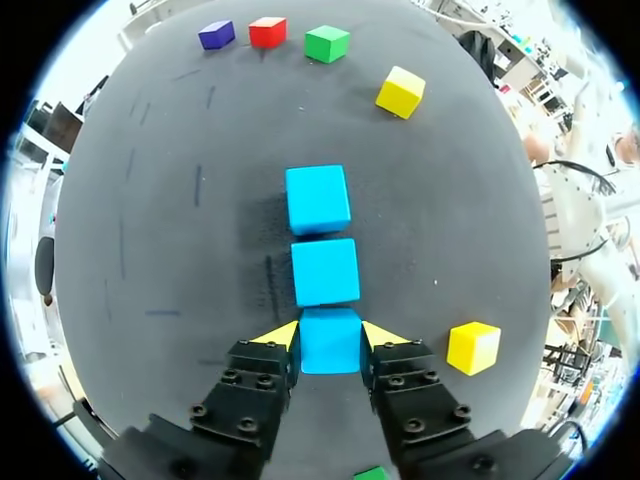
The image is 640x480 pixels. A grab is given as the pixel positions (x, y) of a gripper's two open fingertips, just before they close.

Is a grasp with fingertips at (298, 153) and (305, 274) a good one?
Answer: No

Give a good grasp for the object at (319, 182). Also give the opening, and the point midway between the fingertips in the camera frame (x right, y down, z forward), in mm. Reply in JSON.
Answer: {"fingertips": [[270, 212], [357, 204]], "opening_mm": 52, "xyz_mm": [-9, -21, 122]}

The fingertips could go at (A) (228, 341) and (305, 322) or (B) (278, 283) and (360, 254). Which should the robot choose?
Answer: B

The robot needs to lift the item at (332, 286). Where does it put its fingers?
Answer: [[276, 276], [366, 265]]

